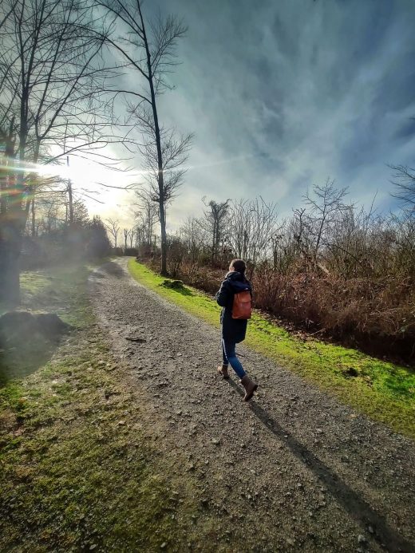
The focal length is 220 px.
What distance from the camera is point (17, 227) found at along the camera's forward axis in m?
6.17

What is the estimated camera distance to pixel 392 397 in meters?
3.85

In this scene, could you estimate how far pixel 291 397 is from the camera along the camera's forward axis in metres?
3.68

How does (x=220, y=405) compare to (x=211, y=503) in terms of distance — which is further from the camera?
(x=220, y=405)

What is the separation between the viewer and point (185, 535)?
1.79 m

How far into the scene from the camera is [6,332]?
443cm

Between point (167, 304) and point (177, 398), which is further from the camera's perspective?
point (167, 304)

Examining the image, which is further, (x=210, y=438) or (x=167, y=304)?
(x=167, y=304)

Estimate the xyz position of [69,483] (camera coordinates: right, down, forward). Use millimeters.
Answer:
(-1286, 1938, 2090)

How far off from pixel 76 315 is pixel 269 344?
544 cm

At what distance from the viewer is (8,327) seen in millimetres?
4508

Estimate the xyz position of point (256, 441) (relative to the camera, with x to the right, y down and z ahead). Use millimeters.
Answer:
(603, 2031, 2750)

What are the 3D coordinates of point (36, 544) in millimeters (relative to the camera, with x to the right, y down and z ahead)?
(-1272, 1992, 1662)

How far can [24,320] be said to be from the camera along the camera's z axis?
15.5ft

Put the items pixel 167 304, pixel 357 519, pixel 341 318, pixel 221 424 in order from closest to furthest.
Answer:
pixel 357 519 → pixel 221 424 → pixel 341 318 → pixel 167 304

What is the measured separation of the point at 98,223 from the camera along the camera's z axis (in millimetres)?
35125

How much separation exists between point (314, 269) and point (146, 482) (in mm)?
7757

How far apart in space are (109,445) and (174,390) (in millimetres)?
1247

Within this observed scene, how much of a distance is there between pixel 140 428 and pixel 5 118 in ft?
23.5

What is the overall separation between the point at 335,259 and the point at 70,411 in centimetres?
885

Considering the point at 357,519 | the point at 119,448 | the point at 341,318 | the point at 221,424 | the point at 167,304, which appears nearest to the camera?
the point at 357,519

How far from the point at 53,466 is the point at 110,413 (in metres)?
0.80

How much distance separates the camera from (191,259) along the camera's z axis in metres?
16.1
